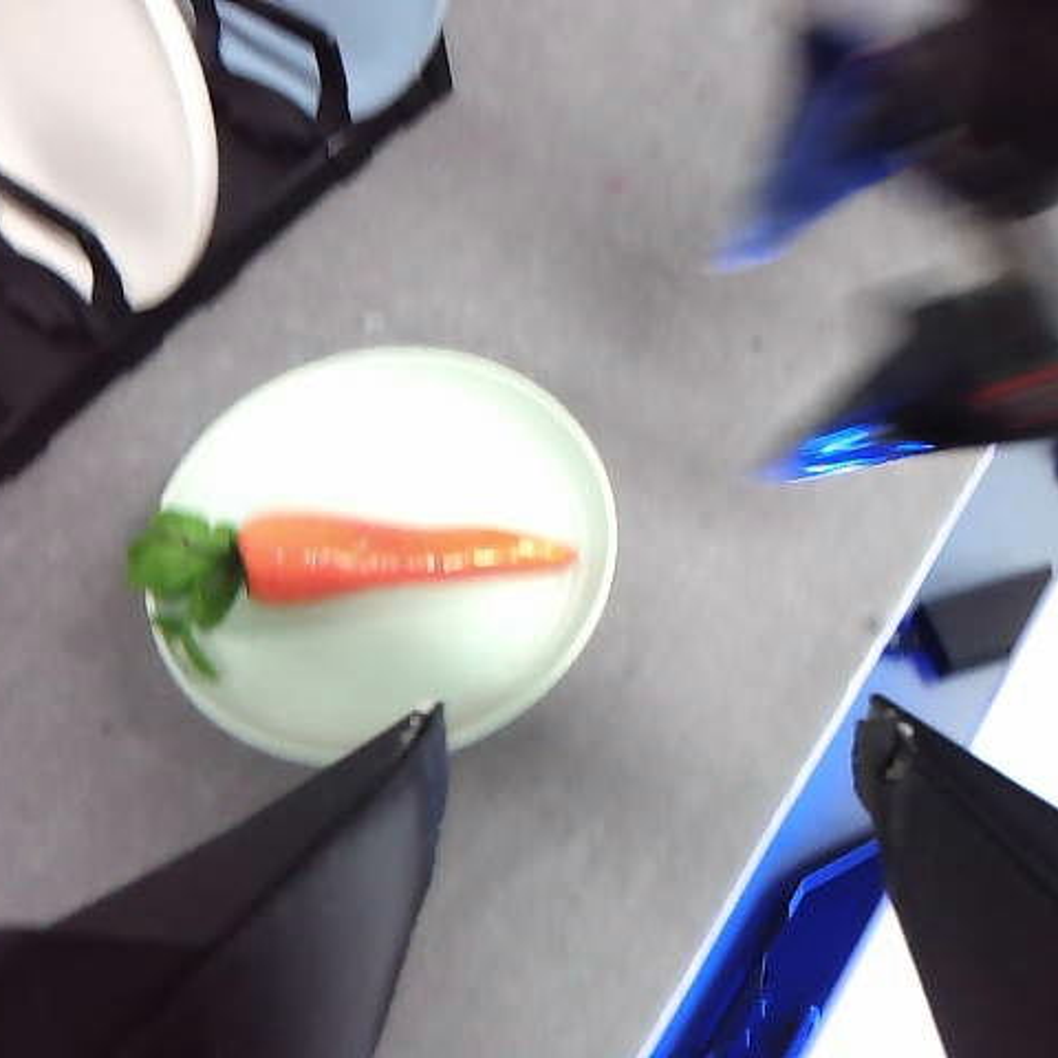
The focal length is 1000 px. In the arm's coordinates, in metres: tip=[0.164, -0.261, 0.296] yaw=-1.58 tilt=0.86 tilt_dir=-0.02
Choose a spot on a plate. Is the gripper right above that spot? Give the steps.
Plate: at (391, 435)
Spot straight below the gripper: (650, 963)
Error right in the image: about -0.123 m
Error up in the image: about 0.231 m
Image right, in the arm's axes = (cos(yaw), sin(yaw)) = (cos(-1.58), sin(-1.58)) = (-0.009, -1.000)
Image up, in the arm's axes = (-sin(yaw), cos(yaw)) = (1.000, -0.009)
Move = error right * image right + error up * image up = -0.123 * (-0.009, -1.000) + 0.231 * (1.000, -0.009) = (0.232, 0.121) m
Goal = tip + move = (0.164, -0.261) + (0.232, 0.121) = (0.396, -0.140) m
Distance to move = sqrt(0.232^2 + 0.121^2) = 0.262 m
Lined up (within 0.02 m)? 0.262 >= 0.02, so no
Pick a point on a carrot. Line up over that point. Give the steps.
Carrot: at (289, 556)
Spot straight below the gripper: (650, 963)
Error right in the image: about -0.148 m
Error up in the image: about 0.150 m
Image right, in the arm's axes = (cos(yaw), sin(yaw)) = (cos(-1.58), sin(-1.58)) = (-0.009, -1.000)
Image up, in the arm's axes = (-sin(yaw), cos(yaw)) = (1.000, -0.009)
Move = error right * image right + error up * image up = -0.148 * (-0.009, -1.000) + 0.150 * (1.000, -0.009) = (0.151, 0.147) m
Goal = tip + move = (0.164, -0.261) + (0.151, 0.147) = (0.315, -0.114) m
Distance to move = sqrt(0.151^2 + 0.147^2) = 0.211 m
Lined up to begin with (within 0.02 m)? 0.211 >= 0.02, so no
